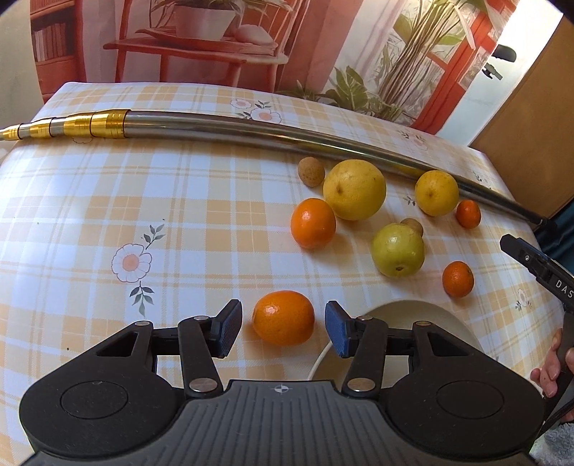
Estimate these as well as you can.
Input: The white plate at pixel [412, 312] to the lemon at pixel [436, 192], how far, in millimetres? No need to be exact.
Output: Around 146 mm, point to point.
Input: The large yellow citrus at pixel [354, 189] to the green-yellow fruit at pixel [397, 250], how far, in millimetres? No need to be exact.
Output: Around 59 mm, point to point.
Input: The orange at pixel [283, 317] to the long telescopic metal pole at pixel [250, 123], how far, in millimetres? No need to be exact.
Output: Around 188 mm, point to point.
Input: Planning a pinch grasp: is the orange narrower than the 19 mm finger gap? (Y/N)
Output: N
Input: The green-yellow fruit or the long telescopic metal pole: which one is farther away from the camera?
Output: The long telescopic metal pole is further away.
